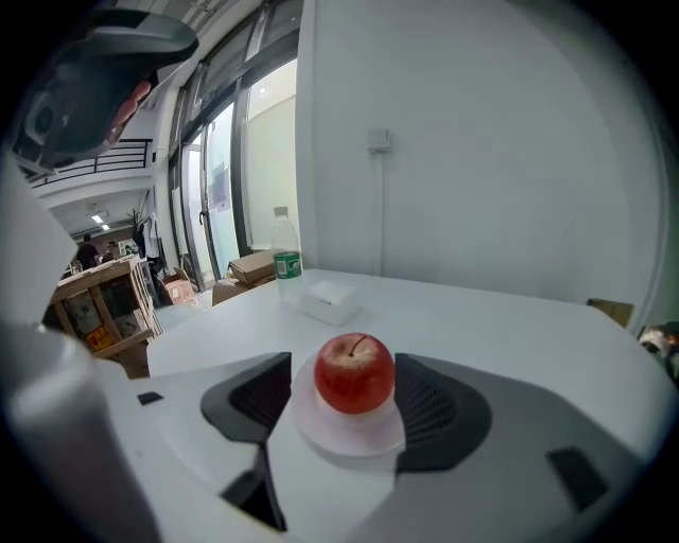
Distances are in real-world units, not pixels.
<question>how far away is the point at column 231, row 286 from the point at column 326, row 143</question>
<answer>28.9 in or so.</answer>
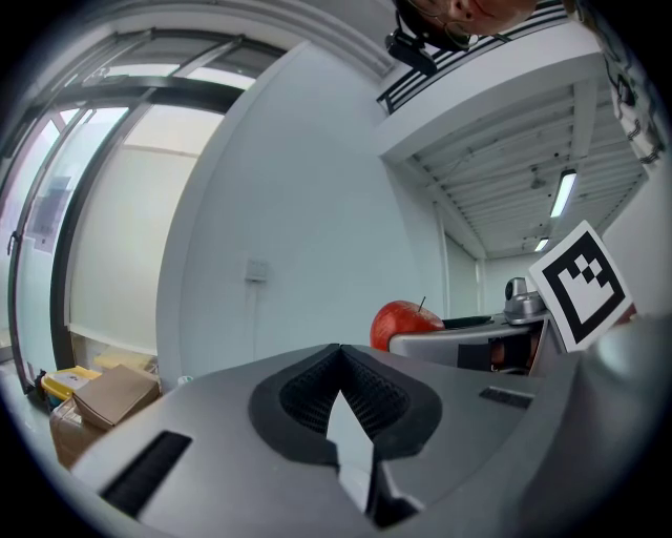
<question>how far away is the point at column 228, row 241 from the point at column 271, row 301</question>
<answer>11.5 in or so.</answer>
